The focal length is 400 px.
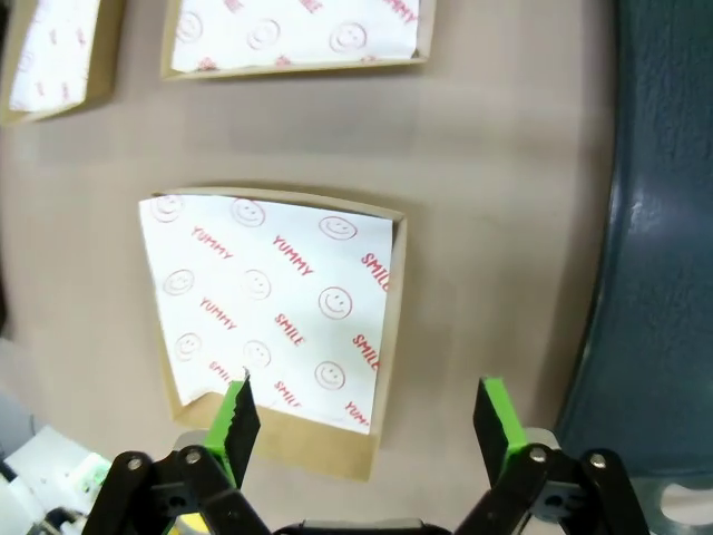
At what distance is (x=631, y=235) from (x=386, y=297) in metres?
0.125

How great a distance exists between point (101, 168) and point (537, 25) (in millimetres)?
274

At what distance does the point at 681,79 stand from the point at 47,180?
16.49 inches

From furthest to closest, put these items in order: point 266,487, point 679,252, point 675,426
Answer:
point 266,487 > point 675,426 > point 679,252

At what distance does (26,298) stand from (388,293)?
0.348 meters

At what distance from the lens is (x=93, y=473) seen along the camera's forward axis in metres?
0.505

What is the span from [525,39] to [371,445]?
22.9 cm

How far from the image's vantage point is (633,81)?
137 millimetres

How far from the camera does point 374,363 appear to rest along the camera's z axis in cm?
21.4

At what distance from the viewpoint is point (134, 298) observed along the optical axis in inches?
9.82

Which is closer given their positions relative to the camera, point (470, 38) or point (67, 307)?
point (470, 38)

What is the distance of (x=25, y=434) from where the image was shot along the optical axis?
23.08 inches

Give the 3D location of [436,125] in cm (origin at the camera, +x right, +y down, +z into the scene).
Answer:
(3.6, -7.0, 17.5)

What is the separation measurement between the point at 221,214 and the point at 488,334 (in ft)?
0.481

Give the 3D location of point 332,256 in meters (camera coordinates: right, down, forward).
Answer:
(-0.012, -0.010, 0.198)

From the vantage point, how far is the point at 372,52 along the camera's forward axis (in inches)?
6.66

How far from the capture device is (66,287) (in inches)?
10.63

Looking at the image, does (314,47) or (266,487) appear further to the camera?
(266,487)

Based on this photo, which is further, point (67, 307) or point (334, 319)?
point (67, 307)

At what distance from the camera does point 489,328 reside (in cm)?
19.4

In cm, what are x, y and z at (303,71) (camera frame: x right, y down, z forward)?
(-2.7, -10.3, 18.3)

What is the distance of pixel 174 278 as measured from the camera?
20.0 cm

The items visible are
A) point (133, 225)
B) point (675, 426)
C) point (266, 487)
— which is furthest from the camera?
point (266, 487)
